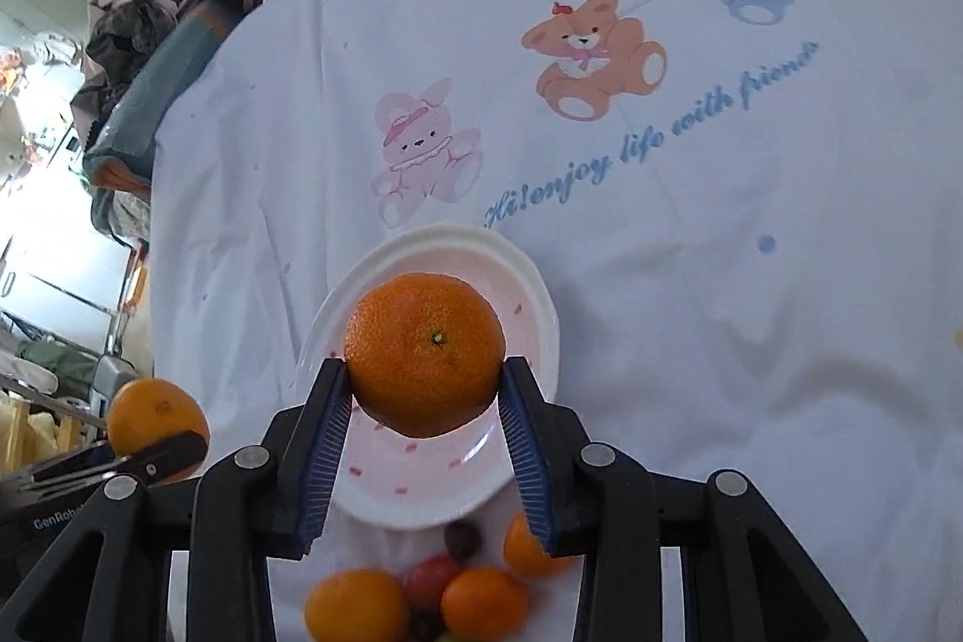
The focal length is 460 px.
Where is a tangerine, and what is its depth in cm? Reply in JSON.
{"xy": [424, 345], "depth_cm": 11.8}
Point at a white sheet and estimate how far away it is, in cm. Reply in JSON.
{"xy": [795, 291], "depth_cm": 16.8}
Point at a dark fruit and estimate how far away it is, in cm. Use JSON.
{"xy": [461, 536], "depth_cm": 21.7}
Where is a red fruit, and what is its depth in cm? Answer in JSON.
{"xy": [428, 579], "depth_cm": 20.2}
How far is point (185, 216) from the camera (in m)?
0.514
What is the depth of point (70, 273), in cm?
198.9
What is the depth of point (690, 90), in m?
0.249
